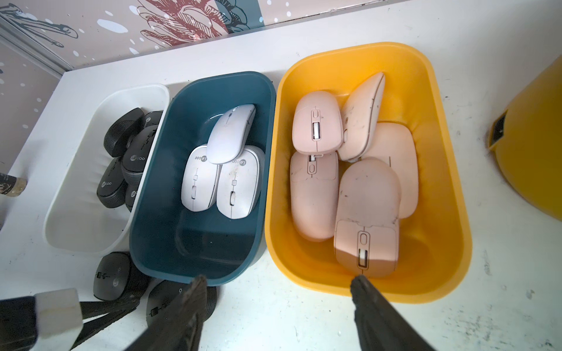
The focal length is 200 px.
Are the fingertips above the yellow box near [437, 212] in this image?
No
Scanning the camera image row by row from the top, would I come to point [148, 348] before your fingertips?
No
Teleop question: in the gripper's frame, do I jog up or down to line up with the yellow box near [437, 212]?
Down
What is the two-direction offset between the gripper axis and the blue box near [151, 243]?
Left: 15.9 centimetres, down: 9.3 centimetres
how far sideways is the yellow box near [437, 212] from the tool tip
Right: 14.4 centimetres
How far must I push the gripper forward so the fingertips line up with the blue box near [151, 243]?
11.7 centimetres
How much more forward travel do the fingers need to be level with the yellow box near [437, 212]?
8.5 centimetres
